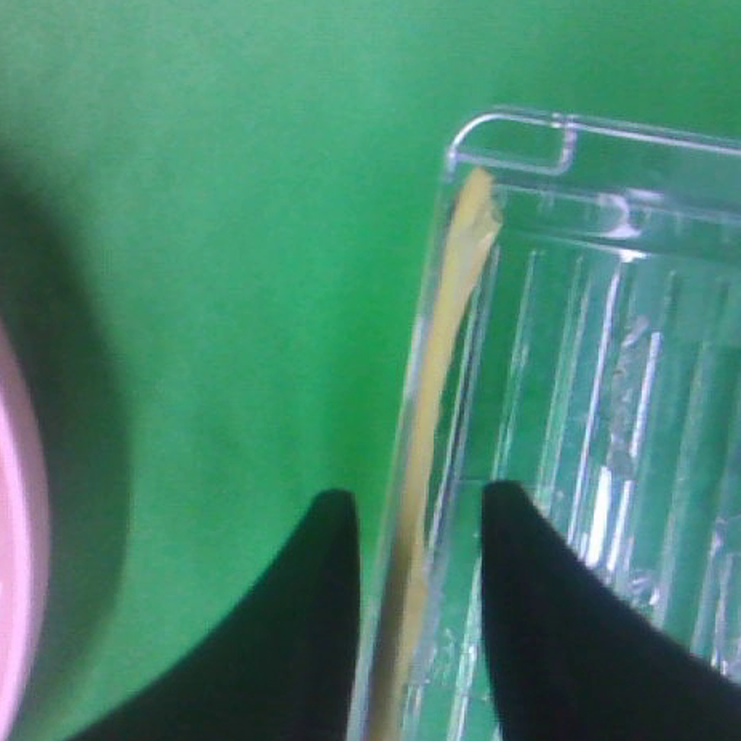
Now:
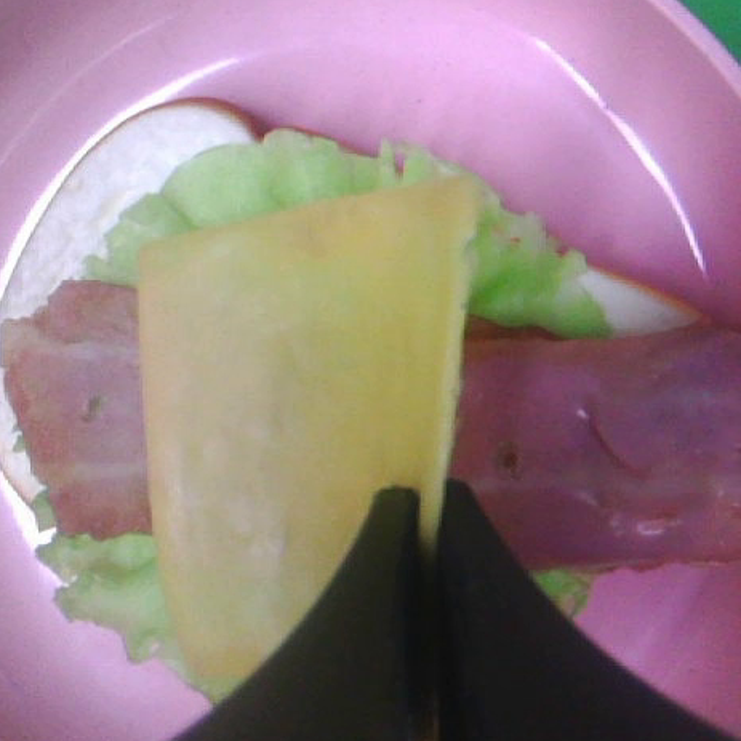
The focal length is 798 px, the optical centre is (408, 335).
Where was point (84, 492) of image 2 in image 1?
out of view
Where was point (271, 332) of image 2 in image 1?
out of view
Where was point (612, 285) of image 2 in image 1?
out of view
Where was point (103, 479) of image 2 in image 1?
out of view
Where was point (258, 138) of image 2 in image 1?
out of view
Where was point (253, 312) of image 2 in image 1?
out of view
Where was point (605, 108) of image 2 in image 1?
out of view
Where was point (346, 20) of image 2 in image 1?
out of view
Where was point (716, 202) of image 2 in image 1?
out of view
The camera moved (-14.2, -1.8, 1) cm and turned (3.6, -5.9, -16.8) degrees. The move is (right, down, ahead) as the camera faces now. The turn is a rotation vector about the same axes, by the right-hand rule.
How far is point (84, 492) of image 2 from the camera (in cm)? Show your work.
Match in image 1: out of view, so can't triangulate
Depth ≈ 15.6 cm
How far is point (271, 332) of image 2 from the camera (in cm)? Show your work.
Match in image 1: out of view, so can't triangulate
Depth ≈ 13.3 cm
